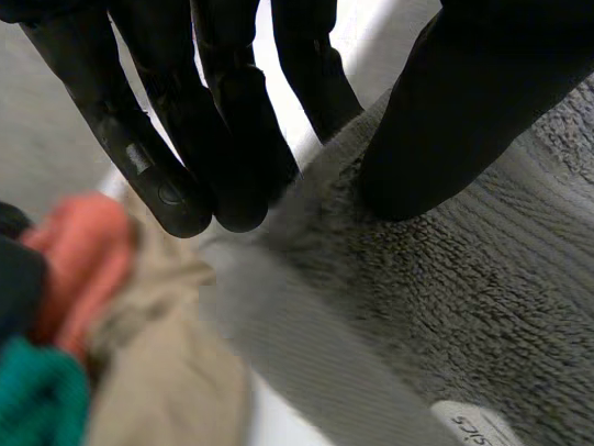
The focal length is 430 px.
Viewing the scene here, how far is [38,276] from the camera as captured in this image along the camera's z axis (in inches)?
10.52

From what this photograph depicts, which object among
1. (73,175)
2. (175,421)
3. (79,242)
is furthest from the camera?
(73,175)

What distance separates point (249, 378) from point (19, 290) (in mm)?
149

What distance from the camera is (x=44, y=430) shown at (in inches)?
9.34

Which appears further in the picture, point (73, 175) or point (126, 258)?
point (73, 175)

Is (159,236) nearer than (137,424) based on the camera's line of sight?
No

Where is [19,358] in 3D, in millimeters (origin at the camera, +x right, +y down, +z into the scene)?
(-157, 77, 236)

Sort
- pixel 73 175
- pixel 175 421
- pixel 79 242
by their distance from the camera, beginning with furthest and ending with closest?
pixel 73 175
pixel 79 242
pixel 175 421

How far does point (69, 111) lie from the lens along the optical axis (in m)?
0.573

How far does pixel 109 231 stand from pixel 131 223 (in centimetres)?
1.8

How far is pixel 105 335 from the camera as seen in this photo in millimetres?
288

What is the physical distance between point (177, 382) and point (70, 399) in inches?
2.81

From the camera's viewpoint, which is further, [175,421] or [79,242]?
[79,242]

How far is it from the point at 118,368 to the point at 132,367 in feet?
0.045

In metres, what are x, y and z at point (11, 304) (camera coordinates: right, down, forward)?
(-0.169, 0.048, 0.248)

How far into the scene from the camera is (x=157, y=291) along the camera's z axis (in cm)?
27.7

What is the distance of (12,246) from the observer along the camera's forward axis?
262 millimetres

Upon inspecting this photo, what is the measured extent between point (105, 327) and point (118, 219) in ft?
0.250

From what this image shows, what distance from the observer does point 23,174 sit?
0.564 metres

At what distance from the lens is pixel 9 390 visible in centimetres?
22.5

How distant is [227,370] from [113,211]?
0.474ft

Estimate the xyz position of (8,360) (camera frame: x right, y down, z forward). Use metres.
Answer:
(-0.163, 0.078, 0.235)

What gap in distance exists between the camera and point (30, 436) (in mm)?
231
